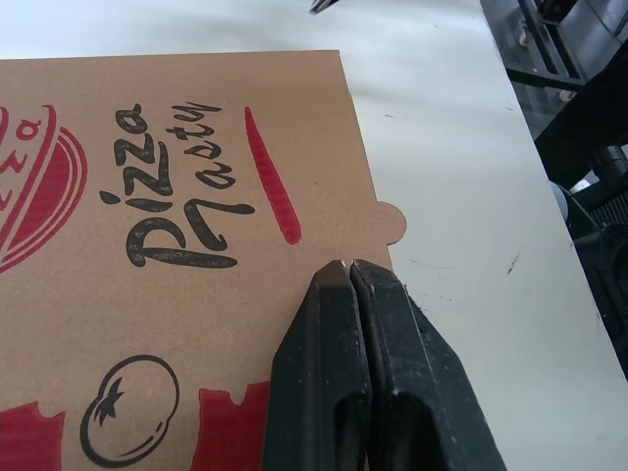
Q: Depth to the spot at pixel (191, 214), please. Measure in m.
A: 0.112 m
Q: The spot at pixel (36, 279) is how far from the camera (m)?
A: 0.096 m
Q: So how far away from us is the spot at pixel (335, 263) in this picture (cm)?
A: 8.5 cm
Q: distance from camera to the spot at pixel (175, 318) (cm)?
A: 9.4 cm
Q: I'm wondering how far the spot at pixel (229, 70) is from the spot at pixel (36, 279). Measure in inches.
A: 4.0 in
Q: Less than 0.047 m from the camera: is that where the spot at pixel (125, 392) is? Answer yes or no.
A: no
